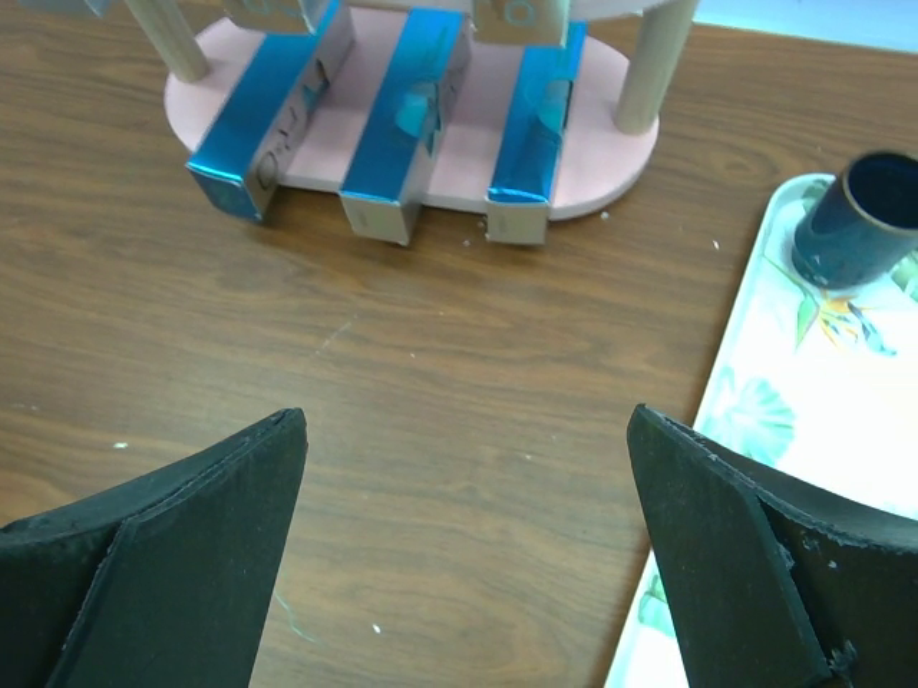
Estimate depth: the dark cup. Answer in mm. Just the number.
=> 338
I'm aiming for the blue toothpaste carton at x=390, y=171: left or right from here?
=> left
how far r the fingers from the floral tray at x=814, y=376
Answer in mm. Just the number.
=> 324
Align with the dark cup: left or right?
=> right
